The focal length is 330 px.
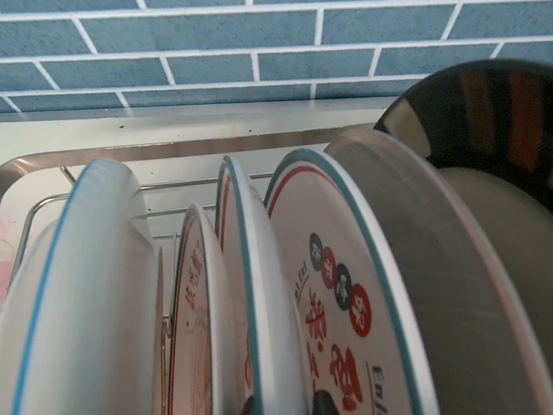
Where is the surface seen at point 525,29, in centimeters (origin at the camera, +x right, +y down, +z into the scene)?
(24.6, -16.4, 32.6)

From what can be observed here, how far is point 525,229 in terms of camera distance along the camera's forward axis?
9.7 cm

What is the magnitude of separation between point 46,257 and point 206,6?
281mm

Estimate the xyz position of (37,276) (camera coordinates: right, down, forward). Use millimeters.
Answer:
(-55, 15, 77)

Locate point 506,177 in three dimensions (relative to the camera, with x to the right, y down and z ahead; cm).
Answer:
(7.4, -0.9, 10.5)

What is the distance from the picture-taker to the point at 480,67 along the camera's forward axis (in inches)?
4.04

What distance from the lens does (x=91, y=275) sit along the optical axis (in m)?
0.083

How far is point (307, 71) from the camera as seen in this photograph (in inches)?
14.24

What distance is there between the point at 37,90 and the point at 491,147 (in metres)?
0.438

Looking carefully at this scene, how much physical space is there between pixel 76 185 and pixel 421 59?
1.176 feet

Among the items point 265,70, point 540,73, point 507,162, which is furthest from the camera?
point 265,70

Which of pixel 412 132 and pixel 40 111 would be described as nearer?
pixel 412 132

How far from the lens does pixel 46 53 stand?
33.6cm

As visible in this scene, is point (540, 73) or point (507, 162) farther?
point (507, 162)

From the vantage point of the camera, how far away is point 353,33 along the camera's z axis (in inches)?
12.80

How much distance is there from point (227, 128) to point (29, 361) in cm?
31.3

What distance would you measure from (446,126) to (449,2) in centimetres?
24.2

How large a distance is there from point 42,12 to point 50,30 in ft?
0.054

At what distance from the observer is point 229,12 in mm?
304

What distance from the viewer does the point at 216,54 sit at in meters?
0.341

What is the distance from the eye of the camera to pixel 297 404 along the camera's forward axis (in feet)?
0.224

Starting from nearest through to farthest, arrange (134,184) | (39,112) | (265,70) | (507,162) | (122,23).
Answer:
1. (507,162)
2. (134,184)
3. (122,23)
4. (265,70)
5. (39,112)

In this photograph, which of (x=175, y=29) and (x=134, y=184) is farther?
(x=175, y=29)
